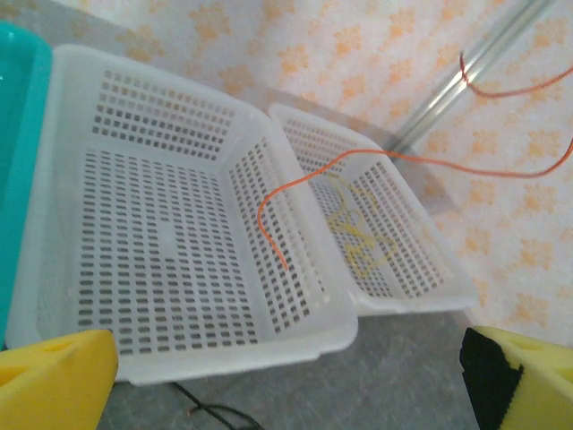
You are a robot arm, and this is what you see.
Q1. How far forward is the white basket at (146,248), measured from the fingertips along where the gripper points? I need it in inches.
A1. 9.7

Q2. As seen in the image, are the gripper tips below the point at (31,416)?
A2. no

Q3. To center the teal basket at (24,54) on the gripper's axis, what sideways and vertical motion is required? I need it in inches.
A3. 9.6 left, then 2.6 up

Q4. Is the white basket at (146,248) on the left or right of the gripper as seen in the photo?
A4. left

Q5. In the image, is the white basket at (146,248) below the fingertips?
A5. no

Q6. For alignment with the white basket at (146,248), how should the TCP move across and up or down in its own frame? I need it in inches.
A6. 5.8 left, then 4.7 down

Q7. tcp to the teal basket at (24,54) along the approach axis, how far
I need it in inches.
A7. 11.1

